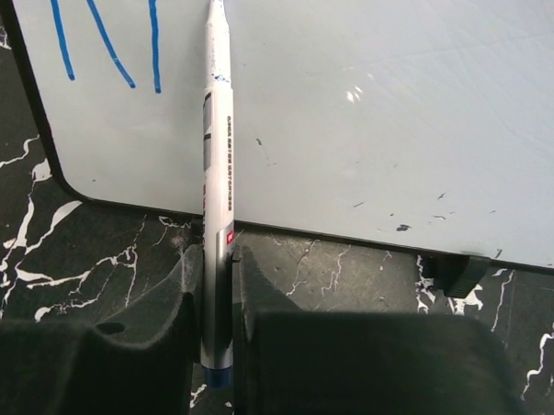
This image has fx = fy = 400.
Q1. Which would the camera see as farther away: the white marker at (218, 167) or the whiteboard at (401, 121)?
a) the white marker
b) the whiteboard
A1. b)

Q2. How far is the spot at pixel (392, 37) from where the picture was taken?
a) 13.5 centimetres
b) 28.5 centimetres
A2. a)

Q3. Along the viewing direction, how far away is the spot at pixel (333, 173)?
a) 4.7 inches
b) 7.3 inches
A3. b)

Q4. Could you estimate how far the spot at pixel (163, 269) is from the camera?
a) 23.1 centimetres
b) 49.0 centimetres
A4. a)

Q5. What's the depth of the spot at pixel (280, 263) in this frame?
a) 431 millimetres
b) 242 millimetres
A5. b)

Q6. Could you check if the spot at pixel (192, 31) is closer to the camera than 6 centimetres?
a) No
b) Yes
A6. a)

